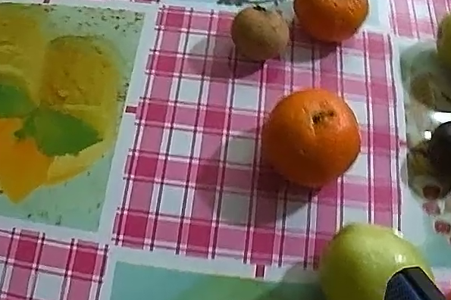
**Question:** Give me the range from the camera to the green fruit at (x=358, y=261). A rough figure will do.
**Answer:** 15 centimeters.

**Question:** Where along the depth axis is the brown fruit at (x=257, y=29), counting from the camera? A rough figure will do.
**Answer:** 20 centimeters.

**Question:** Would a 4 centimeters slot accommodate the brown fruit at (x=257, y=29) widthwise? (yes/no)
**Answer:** Yes.

